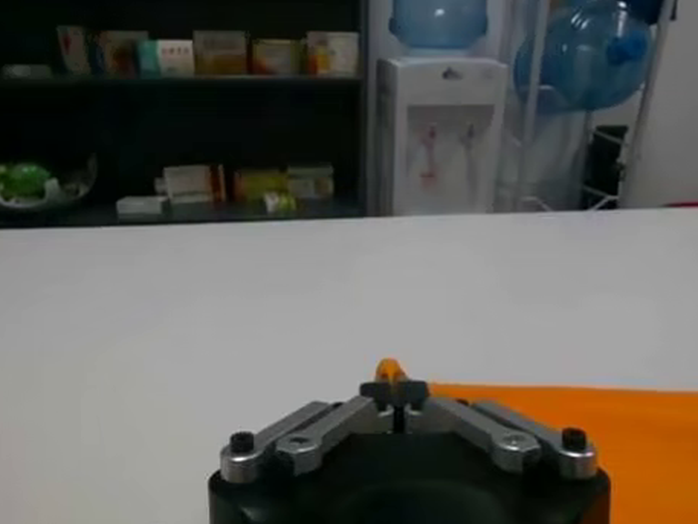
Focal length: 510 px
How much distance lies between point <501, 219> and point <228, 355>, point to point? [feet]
Around 1 ft
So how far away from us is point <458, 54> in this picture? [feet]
Around 4 ft
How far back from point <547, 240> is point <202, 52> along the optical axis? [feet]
Around 3 ft
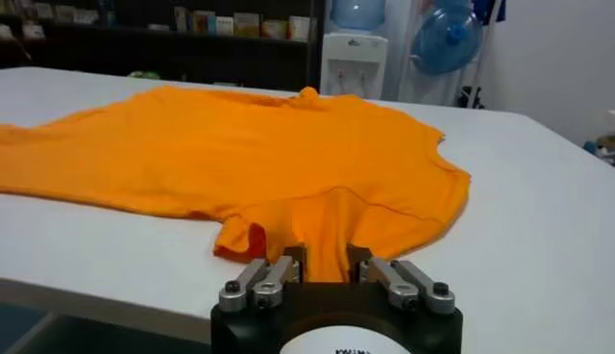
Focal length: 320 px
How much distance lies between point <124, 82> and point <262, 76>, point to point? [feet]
Around 4 ft
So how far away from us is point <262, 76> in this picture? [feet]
Around 6 ft
